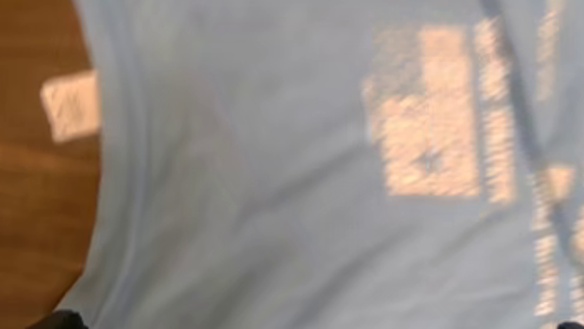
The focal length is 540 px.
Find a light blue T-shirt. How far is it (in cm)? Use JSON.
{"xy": [473, 62], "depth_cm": 28.7}
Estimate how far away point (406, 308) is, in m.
0.281
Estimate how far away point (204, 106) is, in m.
0.261
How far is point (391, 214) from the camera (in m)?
0.279
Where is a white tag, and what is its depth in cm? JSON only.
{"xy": [72, 91], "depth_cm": 25.0}
